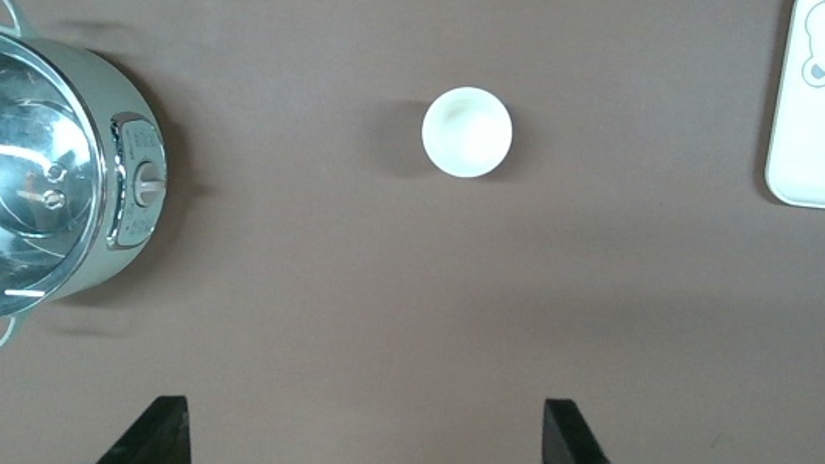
the white cup @ column 466, row 126 physical width: 7.7 cm
the white cup @ column 466, row 126 depth value: 53.9 cm
